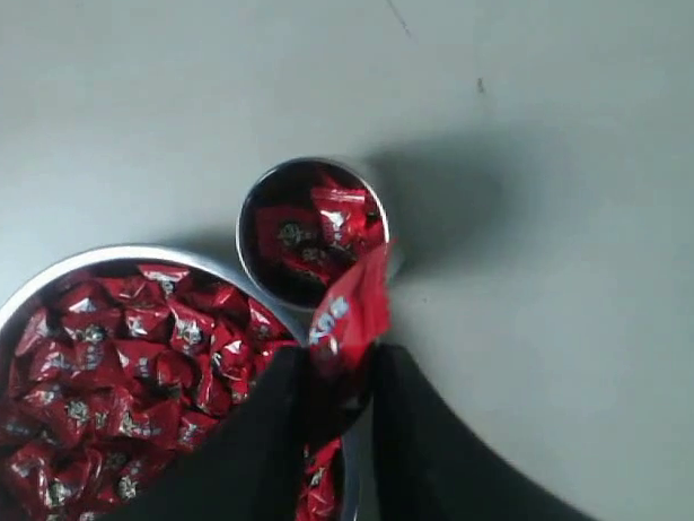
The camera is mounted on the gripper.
In the actual world, the surface at (503, 449) is how far from the surface at (167, 144)?
Answer:
254 millimeters
Where along the depth axis is the surface at (35, 115), counting from the camera?
Answer:
342 millimeters
What's the distance from my viewpoint to the surface at (167, 144)?
Answer:
325 millimeters
Please compute the straight-line distance between the surface at (431, 320) and the surface at (468, 15).
Answer:
160 millimeters
